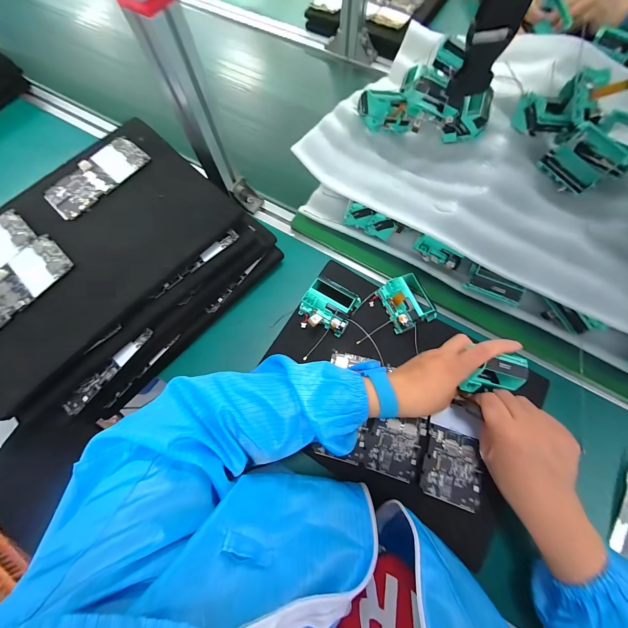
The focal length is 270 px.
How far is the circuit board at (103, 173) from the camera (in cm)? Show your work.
Edge pixels: (54, 210), (137, 145)
Physical size ≈ 14.1 cm
Size in the image = √((137 - 54)² + (210 - 145)²) = 105 px
Distance = focal length × physical size / size in the image = 270 × 14.1 / 105 = 36.3 cm
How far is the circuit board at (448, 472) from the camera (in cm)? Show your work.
Edge pixels: (430, 420), (474, 513)
Physical size ≈ 12.2 cm
Size in the image = √((474 - 430)² + (513 - 420)²) = 103 px
Distance = focal length × physical size / size in the image = 270 × 12.2 / 103 = 32.0 cm
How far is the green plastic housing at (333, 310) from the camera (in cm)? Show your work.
Edge pixels: (329, 279), (302, 327)
Physical size ≈ 7.6 cm
Size in the image = √((329 - 302)² + (327 - 279)²) = 55 px
Distance = focal length × physical size / size in the image = 270 × 7.6 / 55 = 37.3 cm
